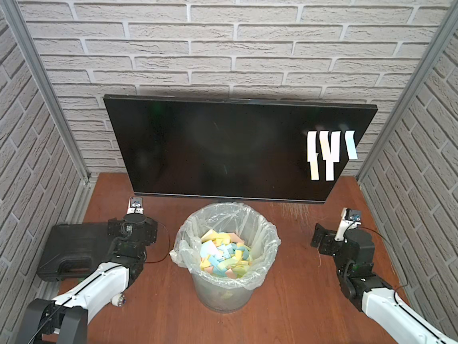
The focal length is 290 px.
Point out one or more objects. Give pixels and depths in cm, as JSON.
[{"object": "black plastic case", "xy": [70, 247], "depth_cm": 93.2}]
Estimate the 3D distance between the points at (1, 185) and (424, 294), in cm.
127.0
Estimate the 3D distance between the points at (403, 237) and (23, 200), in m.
1.236
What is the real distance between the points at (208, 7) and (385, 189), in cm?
89.0
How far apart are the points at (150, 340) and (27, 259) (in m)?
0.448
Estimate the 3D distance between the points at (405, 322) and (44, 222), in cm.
102.0
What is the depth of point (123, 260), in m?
0.656
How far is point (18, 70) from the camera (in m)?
0.829
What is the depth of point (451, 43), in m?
0.813
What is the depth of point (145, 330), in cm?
84.1
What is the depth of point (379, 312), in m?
0.567
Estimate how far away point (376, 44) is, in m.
0.856
